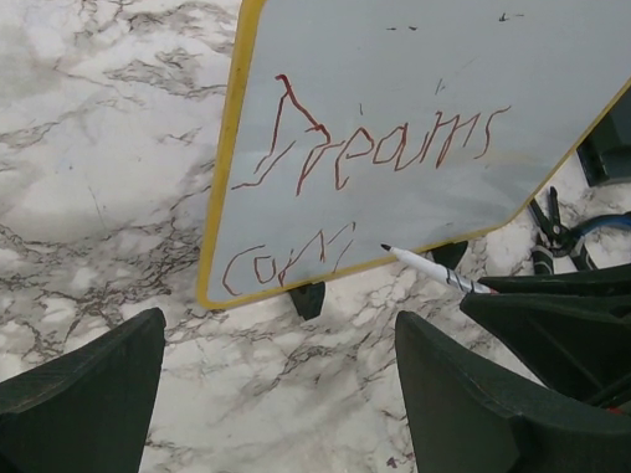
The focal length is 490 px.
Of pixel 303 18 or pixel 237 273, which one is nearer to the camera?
pixel 303 18

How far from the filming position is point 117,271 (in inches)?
12.05

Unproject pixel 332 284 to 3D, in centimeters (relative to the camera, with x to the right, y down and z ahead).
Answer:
(1.3, 3.7, 37.3)

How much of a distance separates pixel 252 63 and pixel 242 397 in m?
0.224

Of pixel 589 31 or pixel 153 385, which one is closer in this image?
pixel 153 385

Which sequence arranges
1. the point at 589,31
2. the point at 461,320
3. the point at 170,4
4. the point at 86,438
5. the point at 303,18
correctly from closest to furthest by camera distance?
1. the point at 86,438
2. the point at 303,18
3. the point at 589,31
4. the point at 170,4
5. the point at 461,320

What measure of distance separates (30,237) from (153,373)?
0.203m

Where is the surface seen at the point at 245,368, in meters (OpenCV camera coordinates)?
(-0.048, 0.089, 0.325)

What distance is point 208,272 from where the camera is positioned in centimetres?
27.2

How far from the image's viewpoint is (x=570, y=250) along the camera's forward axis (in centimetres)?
50.1

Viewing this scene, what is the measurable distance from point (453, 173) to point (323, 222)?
0.094 metres

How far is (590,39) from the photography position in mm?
250

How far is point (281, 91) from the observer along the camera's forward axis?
18.8 centimetres

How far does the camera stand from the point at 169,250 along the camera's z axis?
0.325 meters

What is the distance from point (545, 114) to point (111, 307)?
291 mm

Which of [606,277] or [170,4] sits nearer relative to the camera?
[606,277]

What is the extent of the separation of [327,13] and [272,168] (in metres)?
0.073

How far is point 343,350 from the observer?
1.185ft

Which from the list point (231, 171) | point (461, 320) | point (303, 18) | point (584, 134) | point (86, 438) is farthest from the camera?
point (461, 320)

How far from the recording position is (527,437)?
6.4 cm

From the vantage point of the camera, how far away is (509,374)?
0.096 m

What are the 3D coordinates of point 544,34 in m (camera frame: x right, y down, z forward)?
(0.106, -0.094, 0.232)

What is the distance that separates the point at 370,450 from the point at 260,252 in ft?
0.584
